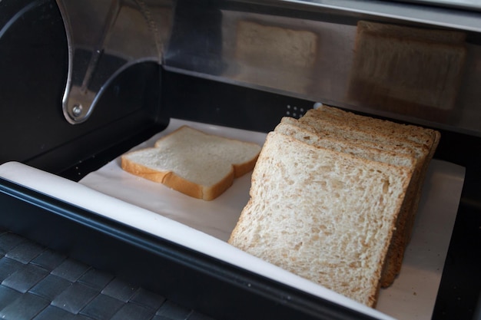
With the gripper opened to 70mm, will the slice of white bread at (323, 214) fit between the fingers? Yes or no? no
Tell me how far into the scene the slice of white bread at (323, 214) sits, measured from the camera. 595mm
